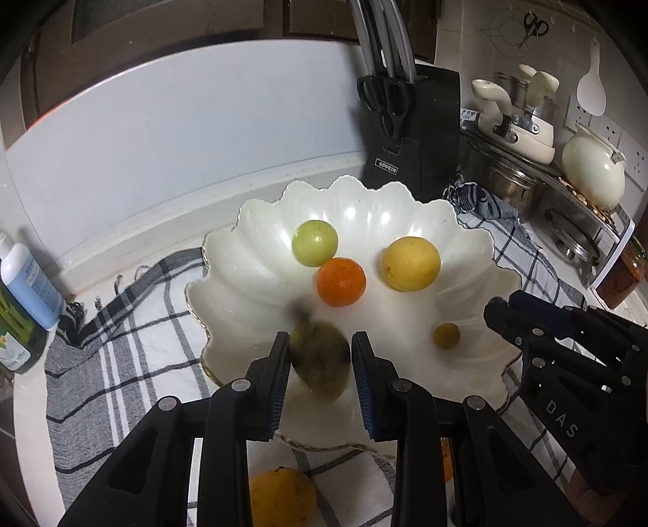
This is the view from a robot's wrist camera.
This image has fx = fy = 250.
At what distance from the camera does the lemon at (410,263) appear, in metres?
It's 0.213 metres away.
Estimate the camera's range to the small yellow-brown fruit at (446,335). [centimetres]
19.5 centimetres.
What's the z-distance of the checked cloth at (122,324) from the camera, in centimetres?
Somewhere near 21.3 centimetres.
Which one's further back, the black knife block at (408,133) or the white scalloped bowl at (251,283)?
That's the black knife block.
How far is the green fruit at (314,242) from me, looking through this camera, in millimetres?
The camera is 244 millimetres from the green fruit at (314,242).
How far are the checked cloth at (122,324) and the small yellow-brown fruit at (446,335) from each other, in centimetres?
I get 33.7 centimetres.
